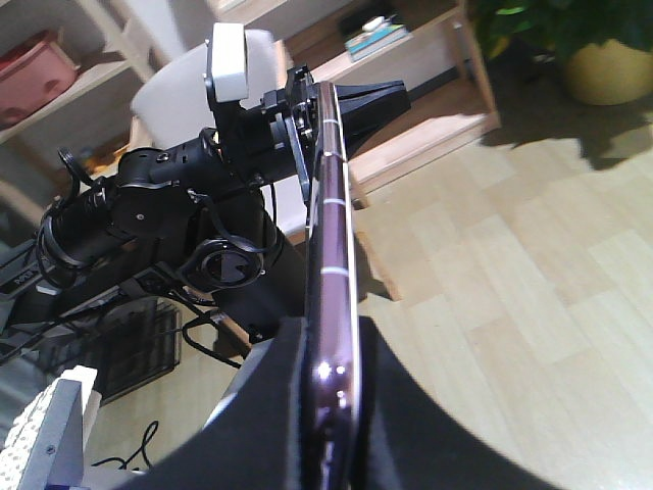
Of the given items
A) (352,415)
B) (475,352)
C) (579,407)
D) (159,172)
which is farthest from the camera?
(475,352)

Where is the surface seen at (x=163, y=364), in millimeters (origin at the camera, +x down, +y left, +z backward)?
(472, 563, -1756)

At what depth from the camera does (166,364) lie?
175.1cm

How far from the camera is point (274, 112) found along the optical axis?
372 mm

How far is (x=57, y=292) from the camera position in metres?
0.473

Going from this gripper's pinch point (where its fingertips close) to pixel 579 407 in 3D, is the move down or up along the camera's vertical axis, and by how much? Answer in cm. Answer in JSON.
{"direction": "down", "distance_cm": 35.6}

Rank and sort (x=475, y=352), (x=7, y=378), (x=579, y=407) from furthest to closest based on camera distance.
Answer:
(x=7, y=378) > (x=475, y=352) > (x=579, y=407)

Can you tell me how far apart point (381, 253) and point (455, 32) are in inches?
33.51

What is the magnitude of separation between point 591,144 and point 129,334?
1742mm

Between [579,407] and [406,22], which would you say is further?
[406,22]

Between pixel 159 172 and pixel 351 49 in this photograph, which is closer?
pixel 159 172

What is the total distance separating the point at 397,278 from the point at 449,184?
39.4cm

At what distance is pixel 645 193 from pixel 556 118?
42.6 cm

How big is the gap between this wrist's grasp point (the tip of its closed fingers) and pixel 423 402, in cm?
4.1

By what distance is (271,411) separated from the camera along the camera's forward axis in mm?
77

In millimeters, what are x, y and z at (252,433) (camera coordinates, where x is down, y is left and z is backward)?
(29, 10, -71)

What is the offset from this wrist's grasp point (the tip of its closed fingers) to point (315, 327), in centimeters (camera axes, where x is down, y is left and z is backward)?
(-1.1, 0.2, 2.1)

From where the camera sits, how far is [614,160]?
1479 millimetres

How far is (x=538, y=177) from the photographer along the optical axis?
1557 mm

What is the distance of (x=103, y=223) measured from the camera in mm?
423

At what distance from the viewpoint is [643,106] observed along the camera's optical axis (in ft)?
5.139

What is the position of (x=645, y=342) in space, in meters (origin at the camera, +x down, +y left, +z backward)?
(0.252, -0.706, -1.127)

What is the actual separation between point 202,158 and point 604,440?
104.7 cm

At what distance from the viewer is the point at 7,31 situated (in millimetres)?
1492

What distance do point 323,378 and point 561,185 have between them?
1.583 meters

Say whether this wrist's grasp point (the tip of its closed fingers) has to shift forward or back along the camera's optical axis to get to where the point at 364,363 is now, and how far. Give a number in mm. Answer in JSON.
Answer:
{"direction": "back", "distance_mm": 27}

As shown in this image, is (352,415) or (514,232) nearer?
(352,415)
